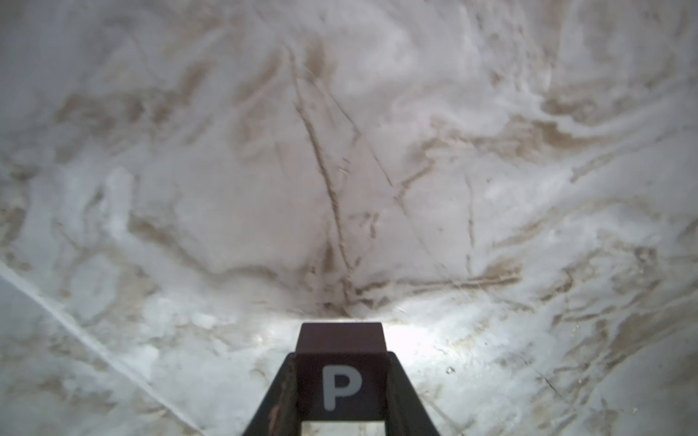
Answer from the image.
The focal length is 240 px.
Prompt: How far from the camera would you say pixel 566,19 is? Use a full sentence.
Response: The z-distance from the camera to pixel 566,19 is 9.9 centimetres.

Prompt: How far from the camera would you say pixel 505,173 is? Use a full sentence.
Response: The z-distance from the camera to pixel 505,173 is 10.8 centimetres.

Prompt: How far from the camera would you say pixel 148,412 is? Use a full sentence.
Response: The z-distance from the camera to pixel 148,412 is 12.4 centimetres.

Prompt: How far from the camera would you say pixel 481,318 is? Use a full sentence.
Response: The z-distance from the camera to pixel 481,318 is 11.9 centimetres.

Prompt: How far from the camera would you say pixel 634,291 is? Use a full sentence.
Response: The z-distance from the camera to pixel 634,291 is 11.8 centimetres.

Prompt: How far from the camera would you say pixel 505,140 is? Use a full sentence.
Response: The z-distance from the camera to pixel 505,140 is 10.6 centimetres.

